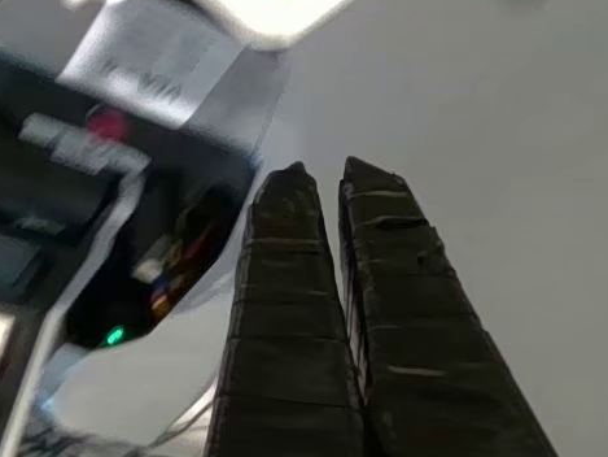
camera to point x=100, y=42 distance pls
No need to be exact.
58 centimetres
camera to point x=12, y=130 distance pls
No need to be exact.
69 centimetres
camera to point x=35, y=113 distance pls
No need to be exact.
62 centimetres
camera to point x=93, y=366 distance pls
No need to be exact.
88 centimetres
camera to point x=134, y=351 distance pls
No need to be exact.
87 centimetres
camera to point x=179, y=355 distance pls
No need to be exact.
88 centimetres
